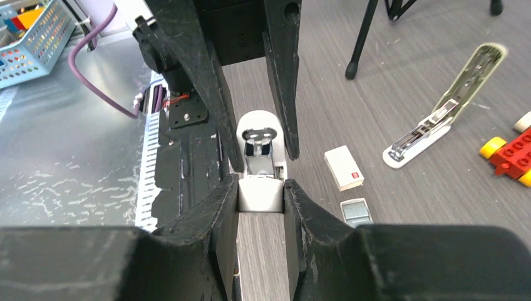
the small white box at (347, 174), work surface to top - 1.6 centimetres
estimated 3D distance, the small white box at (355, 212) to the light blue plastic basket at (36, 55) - 73.9 centimetres
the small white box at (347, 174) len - 5.6 centimetres
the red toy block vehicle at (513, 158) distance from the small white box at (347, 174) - 18.3 centimetres
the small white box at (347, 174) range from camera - 34.3 centimetres
